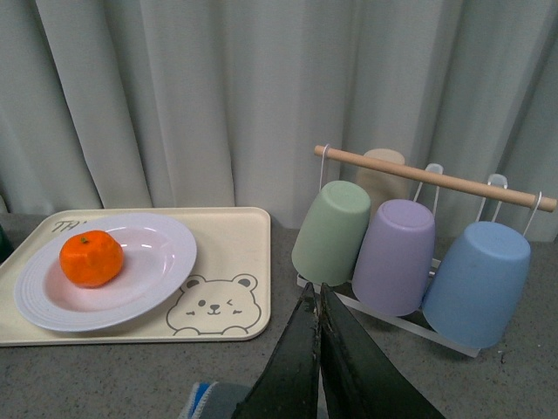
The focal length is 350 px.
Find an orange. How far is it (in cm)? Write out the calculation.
Pixel: (91, 257)
Edge pixels: (76, 235), (107, 281)
Size in the image = sqrt((107 - 76)**2 + (281 - 235)**2) = 55 px
True size ~ 7.3 cm
Distance = focal length * true size / size in the image = 350 * 7.3 / 55 = 46.5 cm
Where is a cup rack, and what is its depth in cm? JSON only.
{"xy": [494, 189], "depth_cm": 34.8}
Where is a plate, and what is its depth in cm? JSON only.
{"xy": [158, 243], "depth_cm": 52.5}
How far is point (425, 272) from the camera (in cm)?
34.0
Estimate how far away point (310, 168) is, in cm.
52.3
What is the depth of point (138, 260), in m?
0.507
